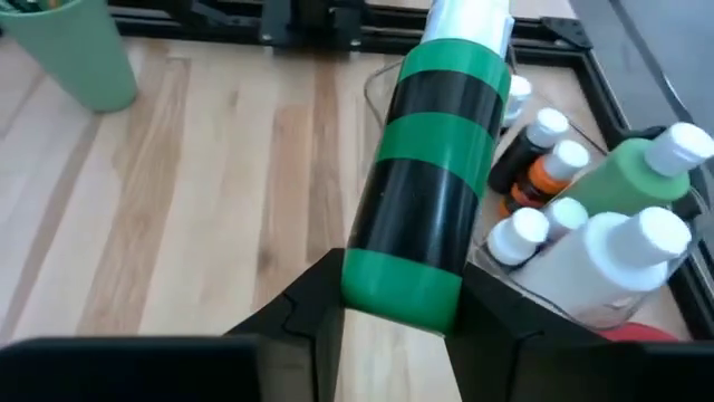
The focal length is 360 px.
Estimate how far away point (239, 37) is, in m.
0.450
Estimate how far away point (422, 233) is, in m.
0.081
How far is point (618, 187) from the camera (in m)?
0.242
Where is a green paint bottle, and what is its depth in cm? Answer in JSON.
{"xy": [409, 236], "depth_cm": 8.1}
